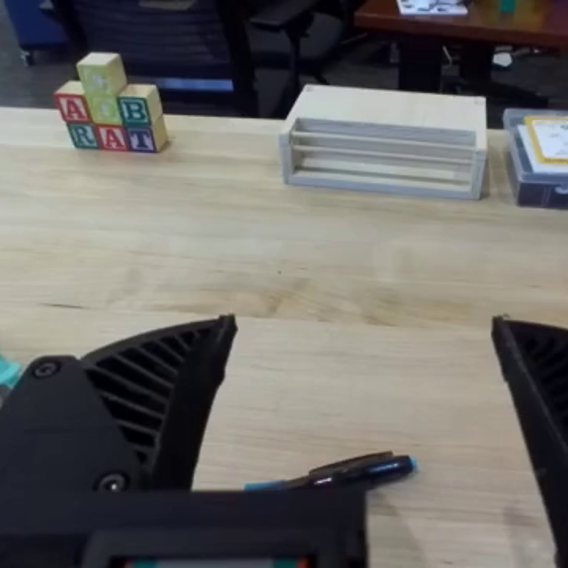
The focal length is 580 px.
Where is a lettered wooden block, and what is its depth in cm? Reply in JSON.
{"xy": [101, 65], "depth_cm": 53.1}
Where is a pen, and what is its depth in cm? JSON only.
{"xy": [371, 470], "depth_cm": 30.7}
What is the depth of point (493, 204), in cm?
52.1
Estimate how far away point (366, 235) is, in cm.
48.4
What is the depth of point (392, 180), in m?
0.532
